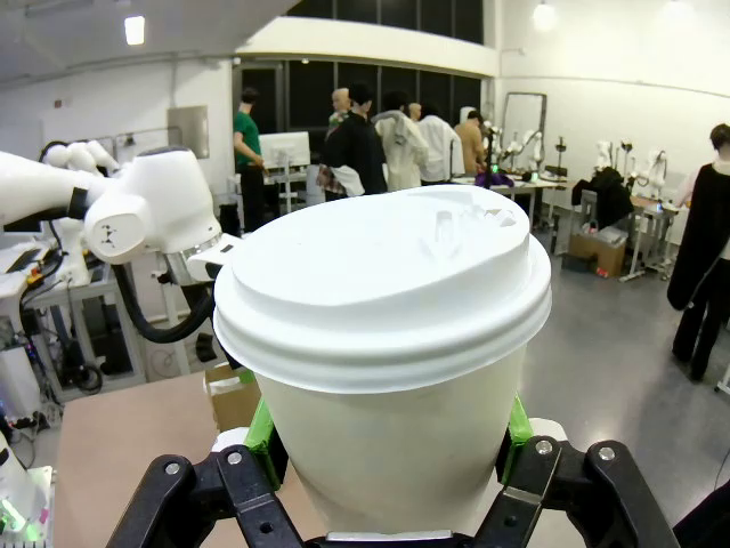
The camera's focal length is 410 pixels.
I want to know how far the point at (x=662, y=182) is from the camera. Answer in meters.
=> 3.80 m
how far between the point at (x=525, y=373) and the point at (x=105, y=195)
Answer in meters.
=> 2.53 m
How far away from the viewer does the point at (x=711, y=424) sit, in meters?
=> 1.76 m
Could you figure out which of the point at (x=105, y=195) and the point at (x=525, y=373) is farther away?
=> the point at (x=525, y=373)
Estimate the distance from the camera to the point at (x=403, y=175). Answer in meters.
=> 3.35 m
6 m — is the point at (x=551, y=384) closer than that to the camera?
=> yes
